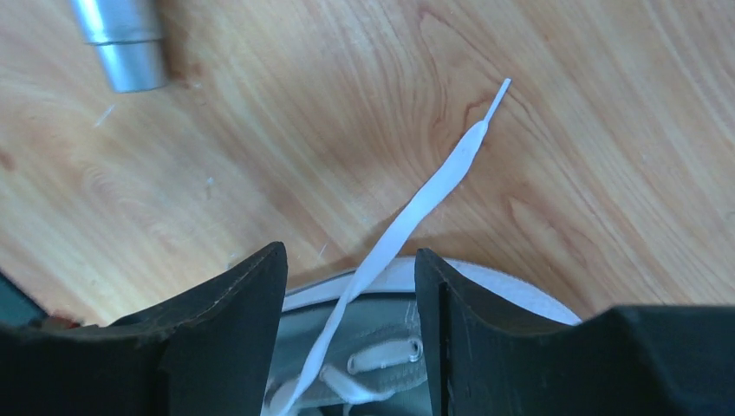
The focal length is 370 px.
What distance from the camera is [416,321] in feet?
0.530

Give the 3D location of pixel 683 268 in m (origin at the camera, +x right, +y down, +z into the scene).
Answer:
(0.134, 0.026, 0.154)

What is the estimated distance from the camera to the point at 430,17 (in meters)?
0.141

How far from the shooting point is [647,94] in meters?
0.132

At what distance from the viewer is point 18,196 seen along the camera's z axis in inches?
10.22

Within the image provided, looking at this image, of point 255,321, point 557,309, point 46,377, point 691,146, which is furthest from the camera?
point 557,309

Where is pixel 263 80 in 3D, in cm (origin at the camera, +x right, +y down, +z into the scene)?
(-4.6, -5.8, 17.1)

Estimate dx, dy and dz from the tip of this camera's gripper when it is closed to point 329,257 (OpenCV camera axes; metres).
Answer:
(-0.013, 0.010, 0.055)

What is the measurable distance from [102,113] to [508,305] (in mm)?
229

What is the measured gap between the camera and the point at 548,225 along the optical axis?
0.163 m

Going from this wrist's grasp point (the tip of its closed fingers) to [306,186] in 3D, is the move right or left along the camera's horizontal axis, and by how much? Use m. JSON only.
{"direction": "left", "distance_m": 0.023}

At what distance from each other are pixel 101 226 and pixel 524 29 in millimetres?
273

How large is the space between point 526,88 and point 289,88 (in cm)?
10.1

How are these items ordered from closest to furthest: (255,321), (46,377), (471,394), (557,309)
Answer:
(46,377) → (471,394) → (255,321) → (557,309)

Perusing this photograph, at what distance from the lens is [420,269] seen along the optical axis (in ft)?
0.405

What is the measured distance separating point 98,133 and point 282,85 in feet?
0.412

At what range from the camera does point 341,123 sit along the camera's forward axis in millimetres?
170

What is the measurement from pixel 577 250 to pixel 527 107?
68 millimetres

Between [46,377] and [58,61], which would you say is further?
[58,61]

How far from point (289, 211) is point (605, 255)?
0.151 m

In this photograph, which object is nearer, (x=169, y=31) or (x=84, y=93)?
(x=169, y=31)

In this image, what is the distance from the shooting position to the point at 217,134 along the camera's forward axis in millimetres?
191

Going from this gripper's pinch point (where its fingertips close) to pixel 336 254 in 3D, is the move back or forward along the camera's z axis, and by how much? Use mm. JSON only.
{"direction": "forward", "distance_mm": 53}

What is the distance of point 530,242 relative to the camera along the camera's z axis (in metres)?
0.169

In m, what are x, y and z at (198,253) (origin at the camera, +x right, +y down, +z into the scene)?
(-0.104, 0.030, 0.233)

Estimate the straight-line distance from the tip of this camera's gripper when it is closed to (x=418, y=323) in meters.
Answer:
0.046

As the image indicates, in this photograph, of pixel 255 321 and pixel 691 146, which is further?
pixel 691 146
